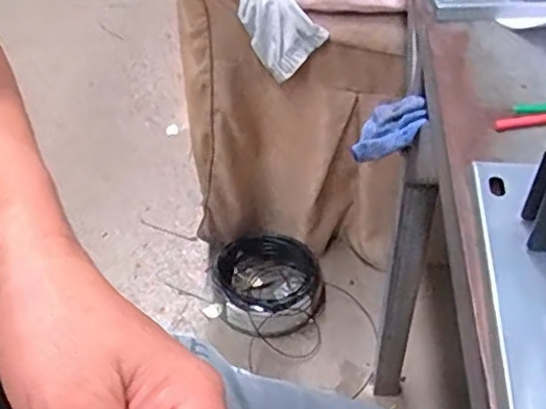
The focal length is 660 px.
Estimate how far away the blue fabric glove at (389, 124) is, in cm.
67.0
